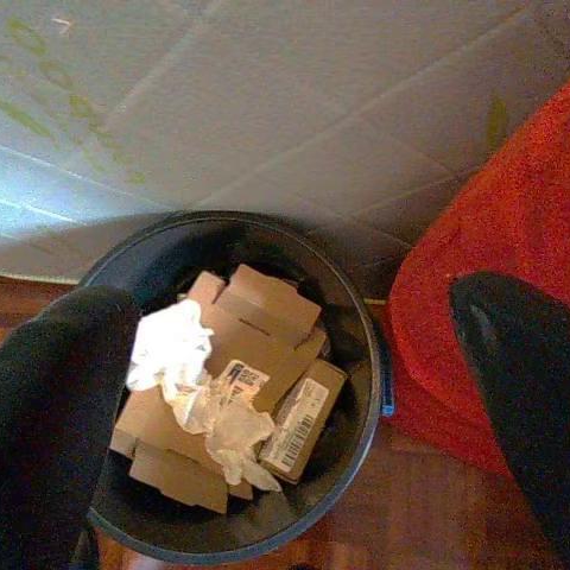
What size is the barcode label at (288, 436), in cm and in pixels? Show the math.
Real size ~ 9.7 cm
Opposite edges: (274, 467), (314, 381)
Size in pixels = sqrt((314 - 274)**2 + (467 - 381)**2) = 95 px
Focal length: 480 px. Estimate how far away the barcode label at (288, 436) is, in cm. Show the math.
Depth = focal length * real size / size in pixels = 480 * 9.7 / 95 = 49.0 cm
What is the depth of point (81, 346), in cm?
7.5
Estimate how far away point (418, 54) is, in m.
0.22
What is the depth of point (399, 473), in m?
0.62
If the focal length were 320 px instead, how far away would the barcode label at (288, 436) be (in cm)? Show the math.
Depth = focal length * real size / size in pixels = 320 * 9.7 / 95 = 32.7 cm
